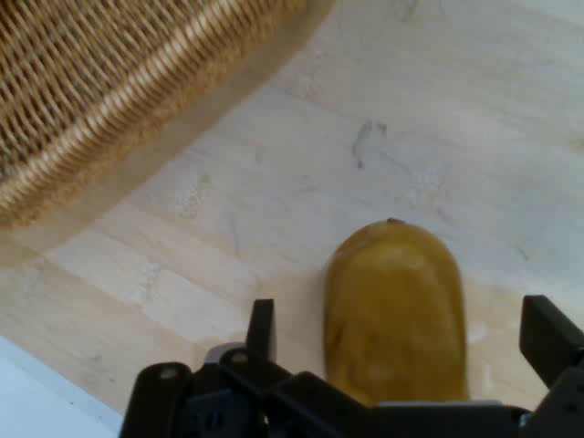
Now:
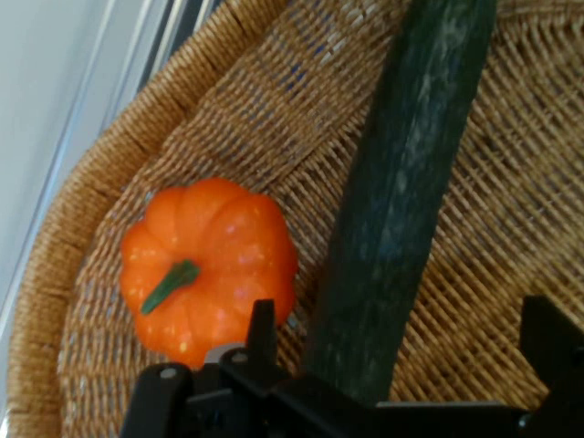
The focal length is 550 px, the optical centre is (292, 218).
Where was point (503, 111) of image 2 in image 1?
out of view
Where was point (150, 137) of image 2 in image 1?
out of view
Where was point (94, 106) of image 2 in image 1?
out of view
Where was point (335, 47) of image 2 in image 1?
out of view
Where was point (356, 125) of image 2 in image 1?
out of view
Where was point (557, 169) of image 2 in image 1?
out of view
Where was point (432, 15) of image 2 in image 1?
out of view
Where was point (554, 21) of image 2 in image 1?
out of view
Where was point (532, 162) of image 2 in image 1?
out of view
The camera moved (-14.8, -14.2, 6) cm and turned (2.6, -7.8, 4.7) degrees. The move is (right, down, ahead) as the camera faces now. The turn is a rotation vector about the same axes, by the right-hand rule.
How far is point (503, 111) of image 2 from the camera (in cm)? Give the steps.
Same point in image 1: out of view, so can't triangulate
Depth by eye ≈ 24.1 cm
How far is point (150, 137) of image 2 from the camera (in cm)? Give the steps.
Same point in image 1: out of view, so can't triangulate
Depth by eye ≈ 24.1 cm
